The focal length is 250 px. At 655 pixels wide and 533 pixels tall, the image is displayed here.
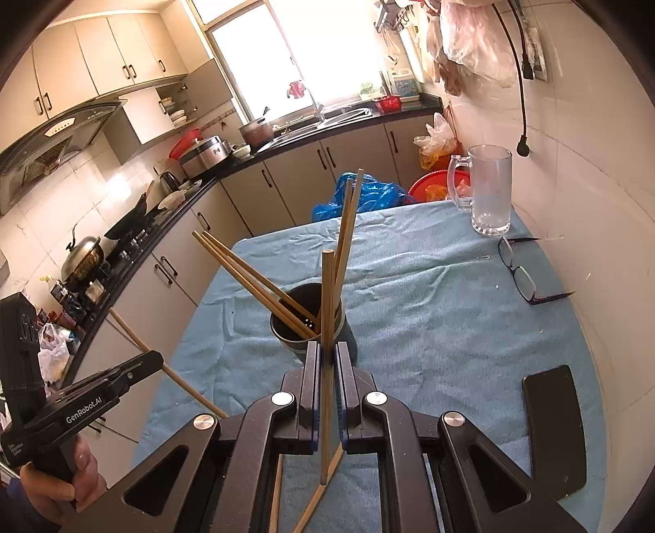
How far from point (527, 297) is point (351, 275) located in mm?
290

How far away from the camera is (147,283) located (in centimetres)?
92.6

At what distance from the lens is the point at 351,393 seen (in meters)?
0.084

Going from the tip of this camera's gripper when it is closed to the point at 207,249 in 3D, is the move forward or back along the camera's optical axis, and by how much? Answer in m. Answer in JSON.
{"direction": "forward", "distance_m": 0.113}

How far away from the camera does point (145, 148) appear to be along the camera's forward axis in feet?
4.091

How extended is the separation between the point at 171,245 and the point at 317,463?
47.09 inches

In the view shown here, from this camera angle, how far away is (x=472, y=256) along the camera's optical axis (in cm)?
35.9

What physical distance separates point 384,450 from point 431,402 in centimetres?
21.7

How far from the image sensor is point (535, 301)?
0.837 ft

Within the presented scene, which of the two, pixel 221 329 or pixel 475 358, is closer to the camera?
pixel 475 358

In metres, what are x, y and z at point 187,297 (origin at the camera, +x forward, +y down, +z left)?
(1.156, 0.073, 0.693)

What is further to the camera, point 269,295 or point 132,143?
point 132,143

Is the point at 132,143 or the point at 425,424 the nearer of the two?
the point at 425,424

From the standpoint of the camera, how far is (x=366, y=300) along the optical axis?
1.238ft

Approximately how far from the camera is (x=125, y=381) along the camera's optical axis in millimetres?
138

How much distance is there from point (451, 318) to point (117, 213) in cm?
180.2

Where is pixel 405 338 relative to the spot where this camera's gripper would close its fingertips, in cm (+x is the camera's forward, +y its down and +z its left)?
(18.1, 3.6, -10.6)

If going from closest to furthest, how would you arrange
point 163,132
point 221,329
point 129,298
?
point 221,329, point 129,298, point 163,132

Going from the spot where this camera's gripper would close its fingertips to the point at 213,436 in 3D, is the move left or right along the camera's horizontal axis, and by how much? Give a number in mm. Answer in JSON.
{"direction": "left", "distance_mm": 33}

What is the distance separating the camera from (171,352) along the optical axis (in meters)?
0.994

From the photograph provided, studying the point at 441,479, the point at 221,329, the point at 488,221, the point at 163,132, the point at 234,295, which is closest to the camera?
the point at 441,479

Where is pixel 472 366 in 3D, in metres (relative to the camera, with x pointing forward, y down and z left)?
(0.248, 0.098, -0.177)

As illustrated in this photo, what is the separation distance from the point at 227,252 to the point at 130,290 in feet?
3.011

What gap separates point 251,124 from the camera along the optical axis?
1465 millimetres

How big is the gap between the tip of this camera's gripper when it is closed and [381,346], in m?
0.206

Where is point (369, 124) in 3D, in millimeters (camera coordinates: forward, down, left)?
(1126, -837, -244)

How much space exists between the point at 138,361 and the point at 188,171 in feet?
5.461
